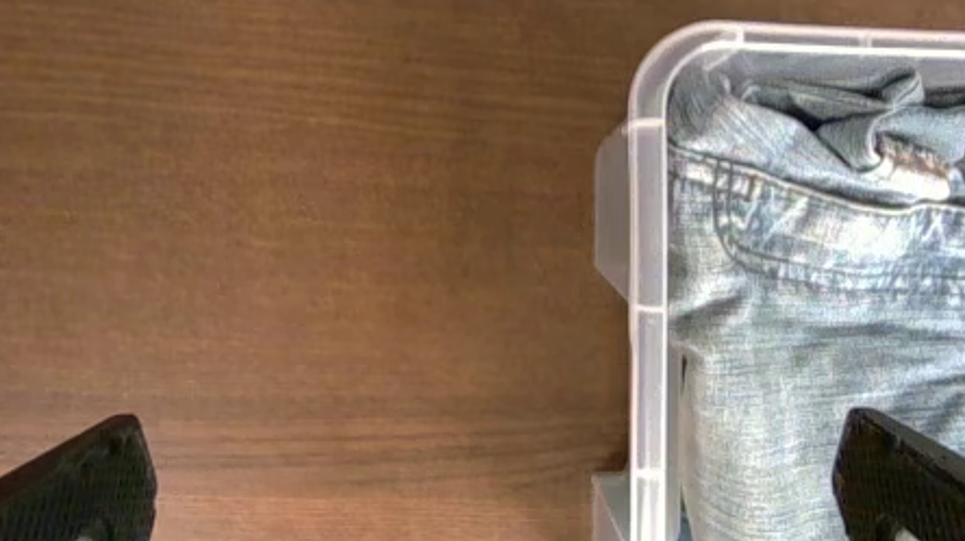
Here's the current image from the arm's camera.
Question: Is the garment at [892, 272] leftward or rightward of the gripper?
Answer: right

Question: fingertips to the garment at [892, 272], forward component along the tool axis only (inches)?
Answer: 6.1 in

